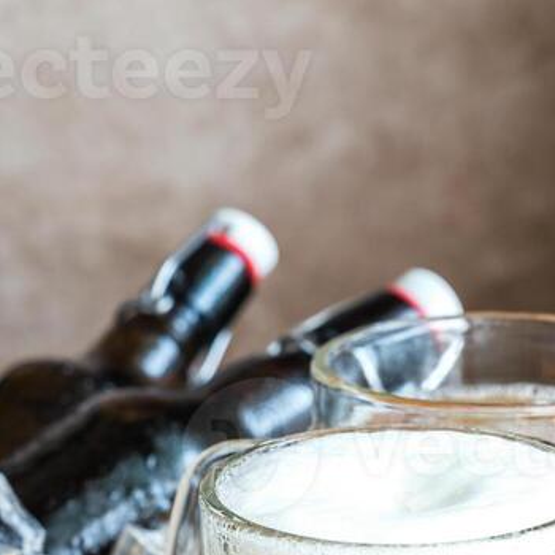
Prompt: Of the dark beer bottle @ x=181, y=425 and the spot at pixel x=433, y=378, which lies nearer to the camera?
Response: The spot at pixel x=433, y=378

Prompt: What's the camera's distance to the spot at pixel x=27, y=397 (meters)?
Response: 0.949 m

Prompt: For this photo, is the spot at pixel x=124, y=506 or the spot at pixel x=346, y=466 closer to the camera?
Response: The spot at pixel x=346, y=466

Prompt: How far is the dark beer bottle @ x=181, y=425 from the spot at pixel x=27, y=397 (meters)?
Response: 0.094 m

